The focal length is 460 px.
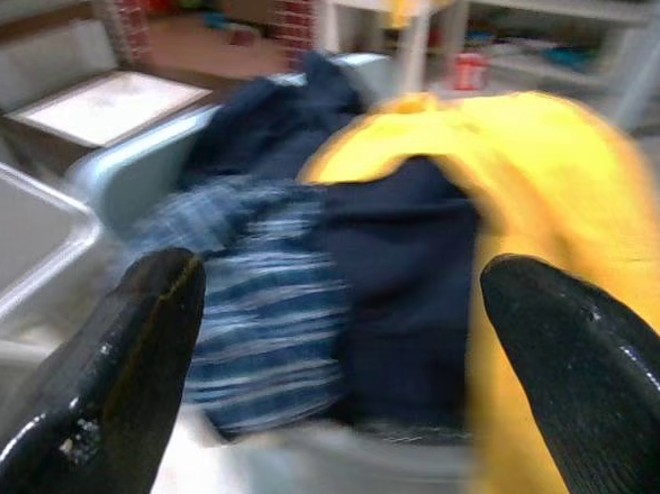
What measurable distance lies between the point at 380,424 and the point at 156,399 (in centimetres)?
20.1

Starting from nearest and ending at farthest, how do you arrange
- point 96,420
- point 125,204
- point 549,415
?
point 96,420 → point 549,415 → point 125,204

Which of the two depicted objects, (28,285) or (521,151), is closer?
(521,151)

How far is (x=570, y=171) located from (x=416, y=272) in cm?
11.8

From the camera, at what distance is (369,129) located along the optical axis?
35.2 cm

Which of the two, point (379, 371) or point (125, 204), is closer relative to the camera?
point (379, 371)

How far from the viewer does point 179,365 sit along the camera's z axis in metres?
0.084

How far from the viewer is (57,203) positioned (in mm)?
717

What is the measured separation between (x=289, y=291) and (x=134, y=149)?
0.718 feet

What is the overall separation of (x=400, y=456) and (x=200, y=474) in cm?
71.2

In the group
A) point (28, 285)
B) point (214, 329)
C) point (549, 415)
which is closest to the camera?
point (549, 415)

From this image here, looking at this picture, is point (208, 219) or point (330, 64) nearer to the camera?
point (208, 219)

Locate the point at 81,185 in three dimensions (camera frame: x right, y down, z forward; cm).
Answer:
(-19.7, -4.8, 36.0)

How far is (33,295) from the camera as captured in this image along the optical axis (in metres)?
0.601

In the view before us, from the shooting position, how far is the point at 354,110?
0.464 metres

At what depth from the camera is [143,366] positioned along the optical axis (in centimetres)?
6.6

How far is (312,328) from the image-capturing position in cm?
24.0

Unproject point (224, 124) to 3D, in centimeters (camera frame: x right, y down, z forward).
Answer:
(-9.5, -11.1, 41.4)

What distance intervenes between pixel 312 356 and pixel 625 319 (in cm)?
18.4

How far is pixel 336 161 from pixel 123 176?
0.590ft

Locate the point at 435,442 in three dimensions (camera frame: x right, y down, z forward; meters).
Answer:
(0.059, 0.110, 0.254)

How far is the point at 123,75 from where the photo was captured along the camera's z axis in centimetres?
108.6

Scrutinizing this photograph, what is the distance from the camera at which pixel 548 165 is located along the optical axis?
26.9cm
